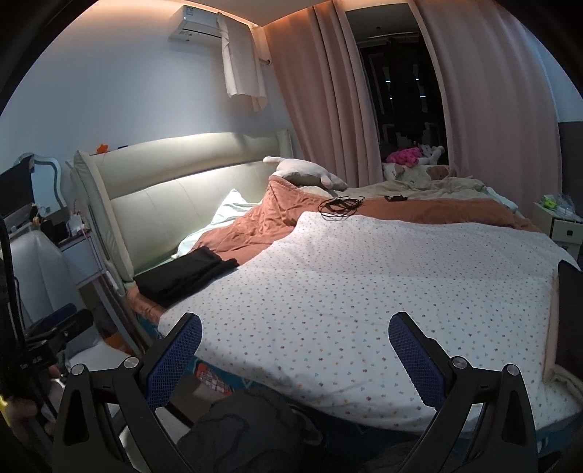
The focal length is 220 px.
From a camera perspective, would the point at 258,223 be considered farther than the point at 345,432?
Yes

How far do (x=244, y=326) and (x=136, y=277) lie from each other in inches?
21.55

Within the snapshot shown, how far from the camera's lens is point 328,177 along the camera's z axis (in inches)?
57.39

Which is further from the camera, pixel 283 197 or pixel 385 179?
pixel 385 179

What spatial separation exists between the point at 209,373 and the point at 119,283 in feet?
2.11

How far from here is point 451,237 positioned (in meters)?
0.71

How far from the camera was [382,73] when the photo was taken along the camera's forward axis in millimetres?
1929

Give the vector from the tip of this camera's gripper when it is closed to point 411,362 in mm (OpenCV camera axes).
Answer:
(50, 11, -49)

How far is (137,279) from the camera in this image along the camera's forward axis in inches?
27.51

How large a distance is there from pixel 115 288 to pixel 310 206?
1.07m

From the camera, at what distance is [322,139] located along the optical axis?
1.82 m

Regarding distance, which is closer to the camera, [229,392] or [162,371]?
[162,371]

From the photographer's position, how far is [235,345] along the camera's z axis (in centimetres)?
43.1

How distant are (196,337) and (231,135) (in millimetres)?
1742

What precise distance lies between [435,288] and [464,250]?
0.892 feet

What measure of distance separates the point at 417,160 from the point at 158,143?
1.80 meters

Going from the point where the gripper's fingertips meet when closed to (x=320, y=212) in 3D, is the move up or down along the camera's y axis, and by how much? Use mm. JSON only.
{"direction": "up", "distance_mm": 235}

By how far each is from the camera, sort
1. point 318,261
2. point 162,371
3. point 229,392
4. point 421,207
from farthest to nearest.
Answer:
1. point 421,207
2. point 318,261
3. point 229,392
4. point 162,371

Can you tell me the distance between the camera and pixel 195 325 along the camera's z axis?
102 mm

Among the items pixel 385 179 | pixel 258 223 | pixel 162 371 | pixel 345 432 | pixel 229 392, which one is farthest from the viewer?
pixel 385 179

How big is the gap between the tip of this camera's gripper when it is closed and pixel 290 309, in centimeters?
40.7

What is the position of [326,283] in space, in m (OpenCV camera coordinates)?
(0.087, 0.085, 0.603)

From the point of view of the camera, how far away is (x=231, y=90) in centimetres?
128.9

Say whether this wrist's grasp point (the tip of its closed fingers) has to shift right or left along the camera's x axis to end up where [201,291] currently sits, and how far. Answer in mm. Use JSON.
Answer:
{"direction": "left", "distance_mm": 292}

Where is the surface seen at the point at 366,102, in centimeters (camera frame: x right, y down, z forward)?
(58.2, -120.8, 146.7)

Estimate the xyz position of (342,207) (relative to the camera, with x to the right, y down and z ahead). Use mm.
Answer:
(246, -224, 1115)

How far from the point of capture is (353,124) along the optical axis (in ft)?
5.27
